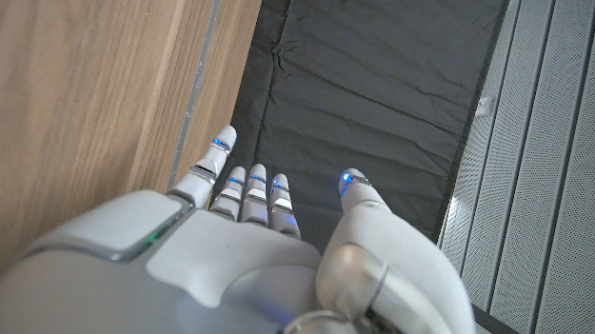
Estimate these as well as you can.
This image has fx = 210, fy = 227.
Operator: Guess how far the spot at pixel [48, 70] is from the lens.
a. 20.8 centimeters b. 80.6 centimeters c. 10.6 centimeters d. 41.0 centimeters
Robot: c
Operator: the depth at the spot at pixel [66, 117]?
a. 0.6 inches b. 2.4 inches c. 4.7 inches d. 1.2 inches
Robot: c
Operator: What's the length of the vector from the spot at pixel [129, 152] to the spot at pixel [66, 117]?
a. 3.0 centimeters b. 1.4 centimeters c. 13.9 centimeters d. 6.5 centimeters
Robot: d
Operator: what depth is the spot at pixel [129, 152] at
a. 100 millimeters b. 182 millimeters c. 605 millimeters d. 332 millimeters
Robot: b
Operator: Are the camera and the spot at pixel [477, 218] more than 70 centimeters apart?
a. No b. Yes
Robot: b
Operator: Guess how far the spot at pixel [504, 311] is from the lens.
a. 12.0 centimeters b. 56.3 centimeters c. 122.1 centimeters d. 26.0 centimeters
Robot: c
